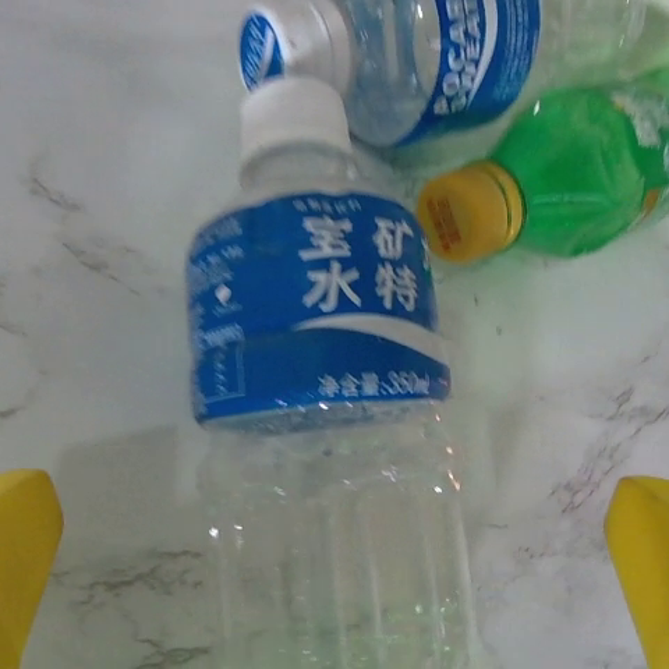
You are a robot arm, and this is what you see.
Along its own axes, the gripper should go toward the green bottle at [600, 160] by 87 millimeters to the right and 34 millimeters up.
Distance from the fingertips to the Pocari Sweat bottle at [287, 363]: 29 millimeters.
